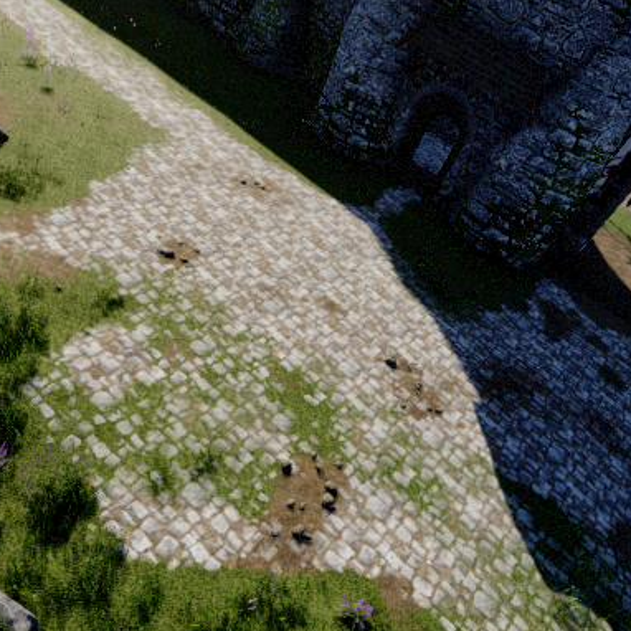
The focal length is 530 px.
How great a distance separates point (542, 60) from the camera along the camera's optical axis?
20.1 m

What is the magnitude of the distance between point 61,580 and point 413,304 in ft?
41.9

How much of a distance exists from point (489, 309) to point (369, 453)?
9.57 m

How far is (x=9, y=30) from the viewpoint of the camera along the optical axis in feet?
70.4

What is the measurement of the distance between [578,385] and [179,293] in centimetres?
1336

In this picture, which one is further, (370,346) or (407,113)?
(407,113)

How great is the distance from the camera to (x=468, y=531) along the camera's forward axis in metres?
11.5

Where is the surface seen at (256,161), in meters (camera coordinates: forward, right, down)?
(20.74, -2.30, -5.84)

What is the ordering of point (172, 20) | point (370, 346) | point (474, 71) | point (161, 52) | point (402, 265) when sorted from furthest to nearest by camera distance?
point (172, 20) > point (161, 52) > point (474, 71) > point (402, 265) > point (370, 346)

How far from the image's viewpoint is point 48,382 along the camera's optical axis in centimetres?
1045

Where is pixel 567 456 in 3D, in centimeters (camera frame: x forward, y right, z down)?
(1464, 691, 395)

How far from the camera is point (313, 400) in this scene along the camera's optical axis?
12749mm

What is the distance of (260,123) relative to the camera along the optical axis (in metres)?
23.8

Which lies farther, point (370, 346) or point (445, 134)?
point (445, 134)

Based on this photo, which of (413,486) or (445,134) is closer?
(413,486)

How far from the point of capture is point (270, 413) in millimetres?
11979

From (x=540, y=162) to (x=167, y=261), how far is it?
1439 cm

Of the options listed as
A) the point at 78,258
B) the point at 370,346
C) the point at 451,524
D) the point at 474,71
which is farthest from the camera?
the point at 474,71

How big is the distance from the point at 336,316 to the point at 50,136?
10853 mm

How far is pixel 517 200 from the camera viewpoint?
2151cm

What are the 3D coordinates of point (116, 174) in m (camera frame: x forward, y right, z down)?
(16.77, -6.30, -4.38)

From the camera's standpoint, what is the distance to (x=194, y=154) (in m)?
19.4

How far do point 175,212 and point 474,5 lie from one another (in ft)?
45.0
